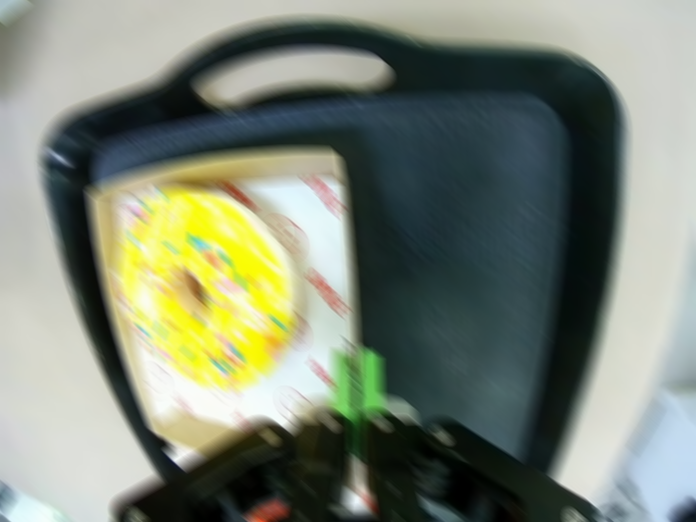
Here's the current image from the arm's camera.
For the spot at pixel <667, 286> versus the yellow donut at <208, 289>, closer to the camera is the yellow donut at <208, 289>.
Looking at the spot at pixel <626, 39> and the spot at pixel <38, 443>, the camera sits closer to the spot at pixel <626, 39>.
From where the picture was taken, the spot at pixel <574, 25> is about 139 mm away.
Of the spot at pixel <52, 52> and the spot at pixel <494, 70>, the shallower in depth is the spot at pixel <494, 70>.
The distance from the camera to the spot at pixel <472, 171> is 171 mm.
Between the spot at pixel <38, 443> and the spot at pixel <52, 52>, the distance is 412 mm.
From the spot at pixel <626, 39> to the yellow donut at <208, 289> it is 234 mm.
